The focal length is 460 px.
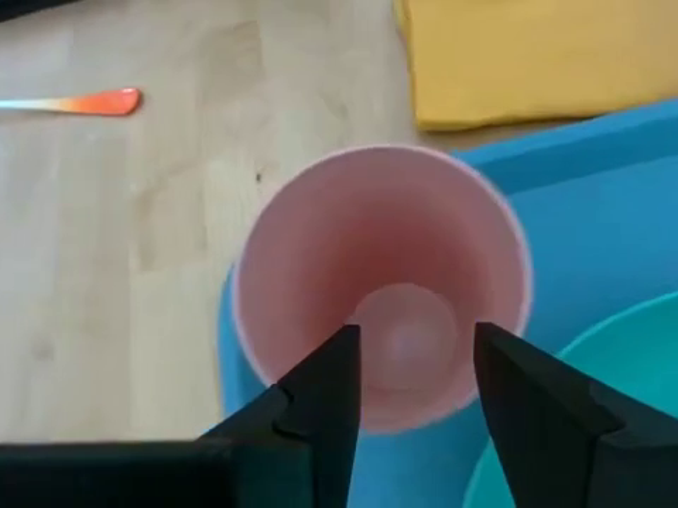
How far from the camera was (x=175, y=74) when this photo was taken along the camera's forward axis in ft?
1.035

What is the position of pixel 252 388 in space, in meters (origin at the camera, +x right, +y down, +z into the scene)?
(-0.039, 0.062, 0.212)

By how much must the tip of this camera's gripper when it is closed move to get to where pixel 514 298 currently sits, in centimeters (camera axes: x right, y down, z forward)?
(2.9, -0.8, 1.1)

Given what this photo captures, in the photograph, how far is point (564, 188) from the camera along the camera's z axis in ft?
0.759

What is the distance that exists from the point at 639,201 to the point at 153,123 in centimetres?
29.0

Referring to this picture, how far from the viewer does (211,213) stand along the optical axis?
27.2 cm

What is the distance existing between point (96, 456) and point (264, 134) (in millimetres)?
264

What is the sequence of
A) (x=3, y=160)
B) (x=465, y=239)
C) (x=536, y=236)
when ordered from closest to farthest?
(x=465, y=239) < (x=536, y=236) < (x=3, y=160)

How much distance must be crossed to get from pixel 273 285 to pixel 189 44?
254 millimetres

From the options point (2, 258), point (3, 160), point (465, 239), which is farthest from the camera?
point (3, 160)

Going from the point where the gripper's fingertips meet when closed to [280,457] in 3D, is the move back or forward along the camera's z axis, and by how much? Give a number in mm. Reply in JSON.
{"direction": "back", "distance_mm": 61}

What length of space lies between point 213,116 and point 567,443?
0.283 metres

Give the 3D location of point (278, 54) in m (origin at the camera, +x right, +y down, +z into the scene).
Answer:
(-0.039, -0.131, 0.305)

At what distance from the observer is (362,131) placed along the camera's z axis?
0.889 feet

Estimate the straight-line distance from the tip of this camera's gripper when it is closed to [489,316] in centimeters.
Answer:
3.9

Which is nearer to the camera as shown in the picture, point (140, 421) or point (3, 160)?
point (140, 421)

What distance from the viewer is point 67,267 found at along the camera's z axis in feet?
0.913

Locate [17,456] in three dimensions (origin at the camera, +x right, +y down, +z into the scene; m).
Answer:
(-0.025, 0.016, 0.037)

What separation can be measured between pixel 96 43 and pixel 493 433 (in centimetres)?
37.3

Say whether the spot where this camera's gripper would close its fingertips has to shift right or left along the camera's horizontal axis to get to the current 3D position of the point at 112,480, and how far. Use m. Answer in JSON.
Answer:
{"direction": "left", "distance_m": 0.036}

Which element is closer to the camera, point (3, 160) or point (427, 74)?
point (427, 74)

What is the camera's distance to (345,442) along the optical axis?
83 millimetres

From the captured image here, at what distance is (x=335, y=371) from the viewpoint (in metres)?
0.080

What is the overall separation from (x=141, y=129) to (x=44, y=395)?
16.8 cm

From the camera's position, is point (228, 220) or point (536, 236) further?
point (228, 220)

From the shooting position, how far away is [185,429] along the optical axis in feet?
0.757

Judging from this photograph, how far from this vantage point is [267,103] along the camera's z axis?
0.292 metres
